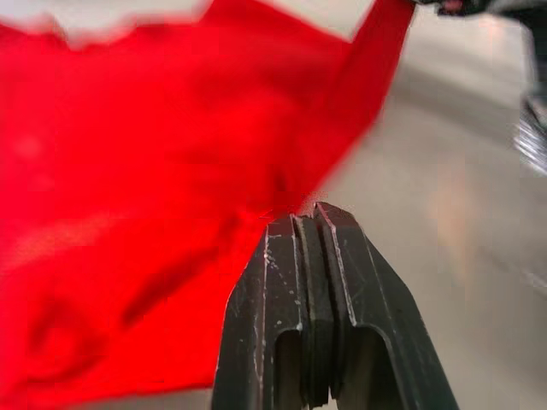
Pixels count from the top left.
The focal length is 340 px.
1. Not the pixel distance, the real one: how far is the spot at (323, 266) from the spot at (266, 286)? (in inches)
0.5 in
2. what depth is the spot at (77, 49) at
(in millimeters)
278 mm
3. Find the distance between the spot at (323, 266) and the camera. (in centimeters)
6.7 cm
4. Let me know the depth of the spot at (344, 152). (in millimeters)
237 mm
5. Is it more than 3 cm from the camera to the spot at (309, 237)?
yes
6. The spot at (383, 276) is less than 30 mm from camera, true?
no
